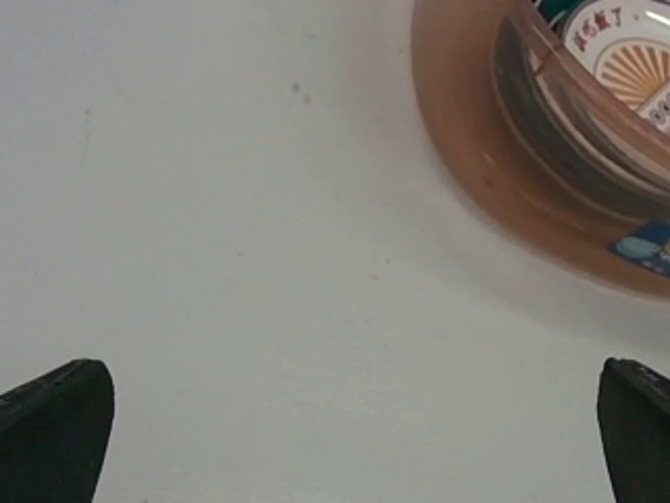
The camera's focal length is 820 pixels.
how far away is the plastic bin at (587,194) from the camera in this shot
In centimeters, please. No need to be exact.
I'd say 47 centimeters.
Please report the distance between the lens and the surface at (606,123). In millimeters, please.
Roughly 418 millimeters.
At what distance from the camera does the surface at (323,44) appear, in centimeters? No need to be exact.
The depth is 57 centimeters.
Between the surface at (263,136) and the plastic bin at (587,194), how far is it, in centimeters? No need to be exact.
About 20 centimeters apart.
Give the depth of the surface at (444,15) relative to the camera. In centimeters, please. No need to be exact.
I'd say 57 centimeters.
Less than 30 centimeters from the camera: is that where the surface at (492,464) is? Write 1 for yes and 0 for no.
0
